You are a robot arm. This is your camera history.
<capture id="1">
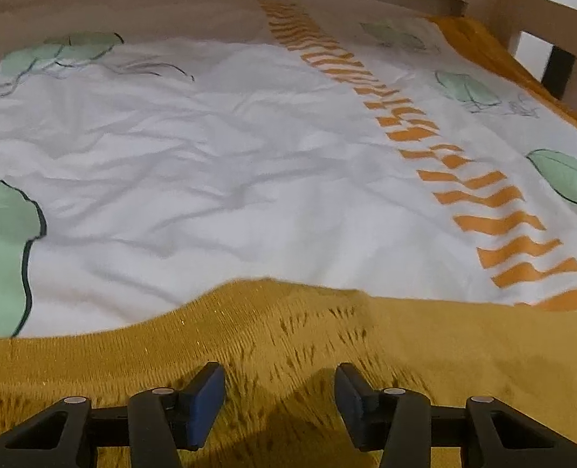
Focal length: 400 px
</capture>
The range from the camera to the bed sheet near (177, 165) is 274 mm.
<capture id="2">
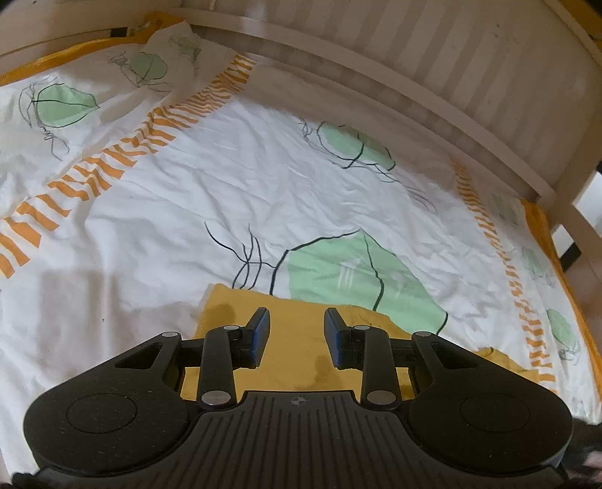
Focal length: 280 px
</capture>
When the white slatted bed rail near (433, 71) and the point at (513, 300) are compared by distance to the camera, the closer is the point at (513, 300).
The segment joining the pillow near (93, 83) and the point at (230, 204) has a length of 449 mm.
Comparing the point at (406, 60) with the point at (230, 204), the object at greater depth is the point at (406, 60).
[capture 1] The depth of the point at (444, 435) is 87 mm.
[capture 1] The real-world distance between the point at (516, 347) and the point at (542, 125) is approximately 471 mm.
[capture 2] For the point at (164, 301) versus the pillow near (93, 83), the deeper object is the pillow near (93, 83).
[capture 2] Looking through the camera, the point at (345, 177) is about 578 mm away.
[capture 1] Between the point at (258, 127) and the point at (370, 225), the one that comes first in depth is the point at (370, 225).
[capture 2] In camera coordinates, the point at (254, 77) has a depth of 796 mm.
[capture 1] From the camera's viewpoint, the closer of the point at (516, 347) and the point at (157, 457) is the point at (157, 457).
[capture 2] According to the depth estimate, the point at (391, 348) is 89 mm from the camera.
